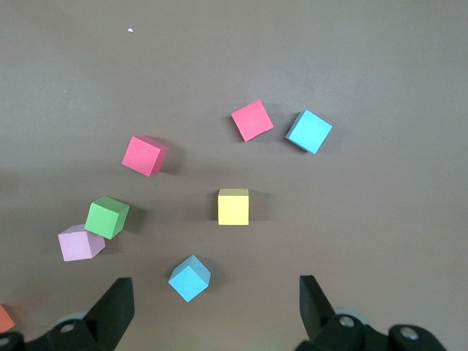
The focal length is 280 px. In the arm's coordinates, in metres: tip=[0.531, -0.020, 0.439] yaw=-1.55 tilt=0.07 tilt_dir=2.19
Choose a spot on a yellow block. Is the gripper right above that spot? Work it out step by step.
Yellow block: at (232, 200)
Where the gripper would land: (241, 172)
Gap right in the picture: about -0.014 m
Gap up in the picture: about -0.047 m
Picture right, in the arm's axes = (cos(yaw), sin(yaw)) = (cos(-1.55), sin(-1.55)) = (0.021, -1.000)
Picture up, in the arm's axes = (-sin(yaw), cos(yaw)) = (1.000, 0.021)
Move = gap right * picture right + gap up * picture up = -0.014 * (0.021, -1.000) + (-0.047) * (1.000, 0.021) = (-0.047, 0.013) m
Goal = tip + move = (0.531, -0.020) + (-0.047, 0.013) = (0.484, -0.007) m
Length of the move = sqrt((-0.047)^2 + 0.013^2) = 0.049 m
Lined up (within 0.02 m)? 0.049 >= 0.02, so no
